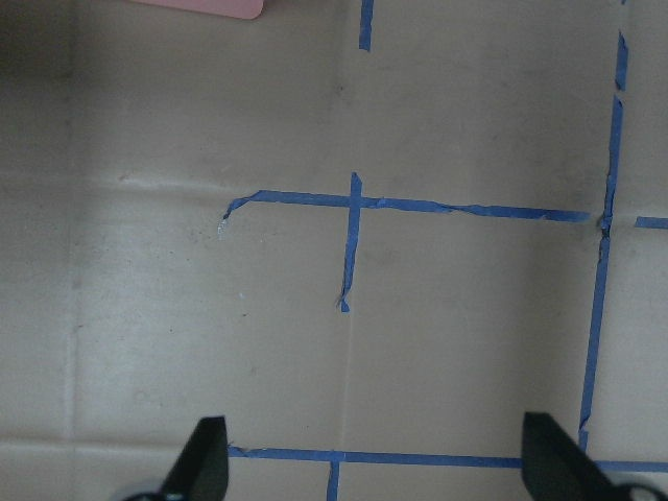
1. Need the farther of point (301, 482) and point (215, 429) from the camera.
Point (301, 482), I'd say.
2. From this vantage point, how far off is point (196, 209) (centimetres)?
It's about 43.8 cm away.
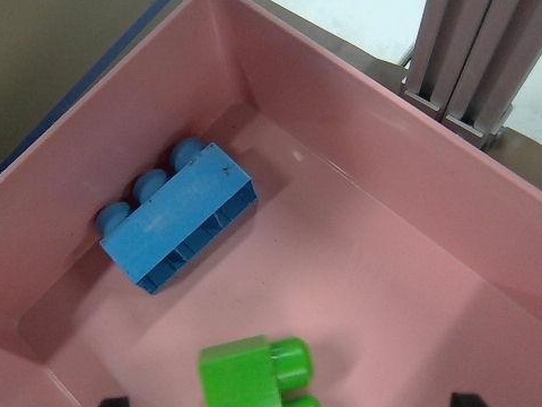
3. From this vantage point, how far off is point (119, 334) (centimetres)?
It's about 32.8 cm away.
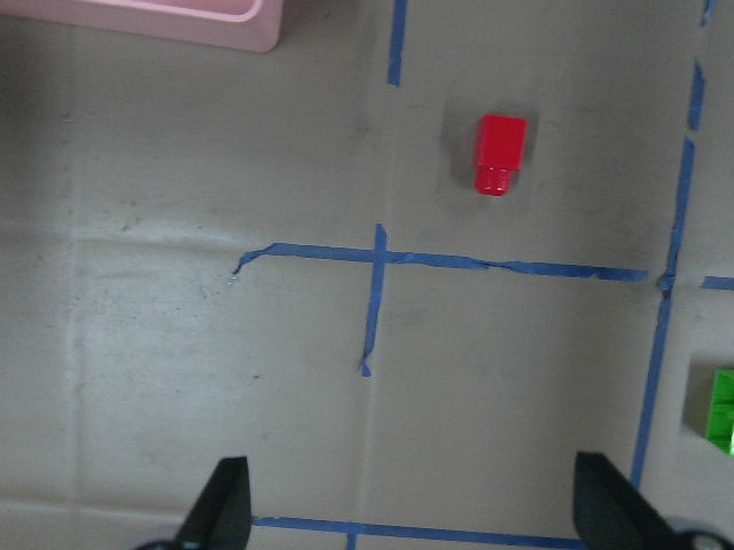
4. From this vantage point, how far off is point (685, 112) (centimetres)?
It's about 41.9 cm away.
